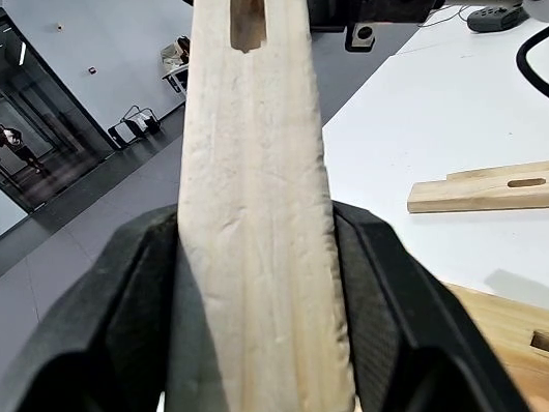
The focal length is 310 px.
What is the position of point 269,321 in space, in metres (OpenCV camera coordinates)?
(-0.001, 0.026, 0.070)

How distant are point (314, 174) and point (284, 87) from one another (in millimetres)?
31

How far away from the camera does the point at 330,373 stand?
67 millimetres

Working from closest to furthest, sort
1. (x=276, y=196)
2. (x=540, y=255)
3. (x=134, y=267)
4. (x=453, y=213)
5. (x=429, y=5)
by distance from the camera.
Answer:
(x=134, y=267) → (x=276, y=196) → (x=429, y=5) → (x=540, y=255) → (x=453, y=213)

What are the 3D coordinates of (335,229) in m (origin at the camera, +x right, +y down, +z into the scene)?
(0.016, 0.006, 0.080)

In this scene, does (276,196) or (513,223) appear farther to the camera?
(513,223)

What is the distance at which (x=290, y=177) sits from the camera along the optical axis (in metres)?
0.084

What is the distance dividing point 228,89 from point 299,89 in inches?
0.86

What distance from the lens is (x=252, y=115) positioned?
93 mm

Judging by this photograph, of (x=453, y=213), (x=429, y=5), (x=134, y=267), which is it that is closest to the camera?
(x=134, y=267)

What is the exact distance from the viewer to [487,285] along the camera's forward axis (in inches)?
11.48

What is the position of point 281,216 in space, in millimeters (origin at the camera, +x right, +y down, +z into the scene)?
(2, 3, 80)

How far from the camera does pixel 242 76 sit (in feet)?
0.322

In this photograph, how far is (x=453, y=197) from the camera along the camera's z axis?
1.225ft

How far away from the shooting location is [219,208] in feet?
0.267

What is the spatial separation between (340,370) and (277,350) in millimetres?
14

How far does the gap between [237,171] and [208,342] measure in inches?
1.69

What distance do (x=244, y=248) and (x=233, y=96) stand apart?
4.8 centimetres

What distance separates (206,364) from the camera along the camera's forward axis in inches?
2.66

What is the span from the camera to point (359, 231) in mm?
69

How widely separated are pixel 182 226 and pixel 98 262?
21mm

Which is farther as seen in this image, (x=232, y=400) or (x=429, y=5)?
(x=429, y=5)
